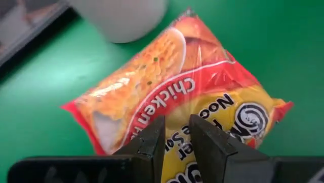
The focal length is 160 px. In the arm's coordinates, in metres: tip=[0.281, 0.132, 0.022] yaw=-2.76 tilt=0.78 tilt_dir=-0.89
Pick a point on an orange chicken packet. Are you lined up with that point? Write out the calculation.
Orange chicken packet: pixel (172, 96)
Where the gripper would land if lowered vertically: (178, 121)
Gap right in the picture ≈ -0.003 m
Gap up in the picture ≈ 0.015 m
Picture right, in the arm's axes = (cos(yaw), sin(yaw)) = (cos(-2.76), sin(-2.76)) = (-0.928, -0.372)
Picture up, in the arm's axes = (-sin(yaw), cos(yaw)) = (0.372, -0.928)
Move = gap right × picture right + gap up × picture up = -0.003 × (-0.928, -0.372) + 0.015 × (0.372, -0.928) = (0.008, -0.013) m
Target = tip + move = (0.281, 0.132) + (0.008, -0.013) = (0.289, 0.119) m
Length of the move = √(0.008² + (-0.013)²) = 0.015 m
Lined up (within 0.02 m)? 0.015 < 0.02, so yes
